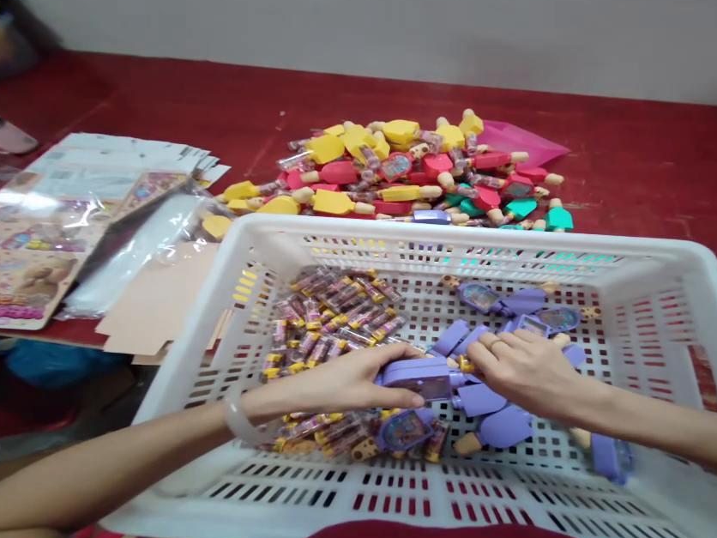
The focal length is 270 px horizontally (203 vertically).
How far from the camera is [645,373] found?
0.299 meters

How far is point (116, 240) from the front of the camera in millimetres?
647

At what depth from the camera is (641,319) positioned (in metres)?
0.324

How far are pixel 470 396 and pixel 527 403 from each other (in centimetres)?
19.6

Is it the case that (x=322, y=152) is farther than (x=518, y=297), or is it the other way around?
(x=322, y=152)

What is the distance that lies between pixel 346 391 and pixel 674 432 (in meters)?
0.258

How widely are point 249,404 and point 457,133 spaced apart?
0.673 m

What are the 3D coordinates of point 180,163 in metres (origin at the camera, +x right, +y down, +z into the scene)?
(-0.384, -0.309, 0.725)

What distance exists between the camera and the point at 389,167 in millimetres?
550

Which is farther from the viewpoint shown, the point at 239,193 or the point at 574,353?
the point at 239,193

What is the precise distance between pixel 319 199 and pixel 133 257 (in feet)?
1.269

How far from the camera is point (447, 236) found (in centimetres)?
33.9

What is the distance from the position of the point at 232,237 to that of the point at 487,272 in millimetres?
384

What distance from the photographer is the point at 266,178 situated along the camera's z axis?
2.397 feet

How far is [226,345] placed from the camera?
37.4 cm

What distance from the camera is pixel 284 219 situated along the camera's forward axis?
39.1cm

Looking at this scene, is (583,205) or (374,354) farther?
(583,205)

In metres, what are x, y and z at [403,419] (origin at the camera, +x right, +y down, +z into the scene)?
(0.063, 0.276, 0.350)

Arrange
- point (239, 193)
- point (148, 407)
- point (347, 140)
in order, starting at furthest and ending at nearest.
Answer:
point (239, 193), point (347, 140), point (148, 407)

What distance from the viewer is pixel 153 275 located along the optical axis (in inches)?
23.01

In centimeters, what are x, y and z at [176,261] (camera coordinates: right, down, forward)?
(-33.3, -1.5, 59.3)

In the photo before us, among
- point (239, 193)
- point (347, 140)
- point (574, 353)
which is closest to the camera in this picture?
point (574, 353)

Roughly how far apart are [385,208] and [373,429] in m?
0.496
